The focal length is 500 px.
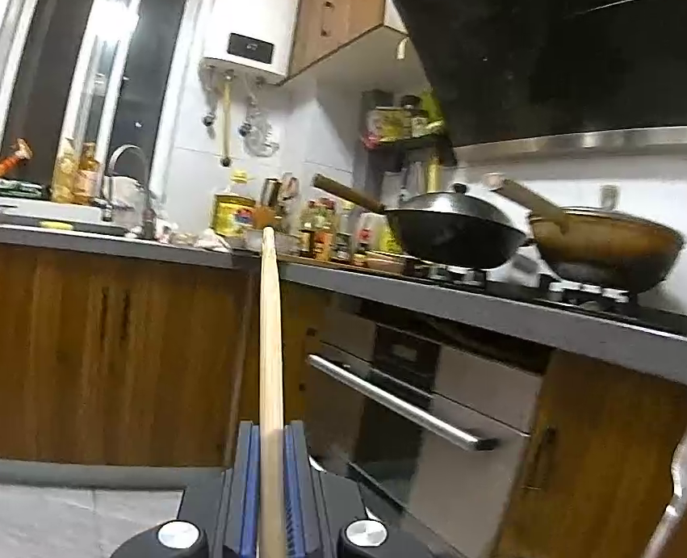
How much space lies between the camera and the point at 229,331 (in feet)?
4.846

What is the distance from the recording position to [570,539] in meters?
0.492

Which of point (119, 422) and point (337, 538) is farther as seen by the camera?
point (119, 422)

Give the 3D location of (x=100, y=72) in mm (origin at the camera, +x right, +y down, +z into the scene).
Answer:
(-992, -907, 1804)

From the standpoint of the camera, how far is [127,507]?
49.77 inches

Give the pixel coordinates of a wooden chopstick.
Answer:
[270, 355]

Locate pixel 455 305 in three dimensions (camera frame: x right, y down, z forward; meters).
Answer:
(0.164, 0.037, 0.711)

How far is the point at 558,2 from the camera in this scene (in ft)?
3.113

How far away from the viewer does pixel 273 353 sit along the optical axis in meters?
0.145

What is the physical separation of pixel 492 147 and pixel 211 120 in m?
1.144

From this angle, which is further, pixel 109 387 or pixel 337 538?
pixel 109 387

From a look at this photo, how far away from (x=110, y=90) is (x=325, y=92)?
90.6 cm

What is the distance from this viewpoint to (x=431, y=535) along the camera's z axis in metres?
0.696

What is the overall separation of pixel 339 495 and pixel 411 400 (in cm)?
73.3

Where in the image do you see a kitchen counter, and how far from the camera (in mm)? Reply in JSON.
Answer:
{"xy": [559, 322], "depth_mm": 548}

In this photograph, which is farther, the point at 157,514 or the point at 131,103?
the point at 131,103

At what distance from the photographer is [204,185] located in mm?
1933

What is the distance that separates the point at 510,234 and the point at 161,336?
992 mm

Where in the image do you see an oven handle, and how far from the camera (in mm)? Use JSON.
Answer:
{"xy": [403, 408], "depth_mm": 745}

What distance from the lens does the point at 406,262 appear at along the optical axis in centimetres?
134.1
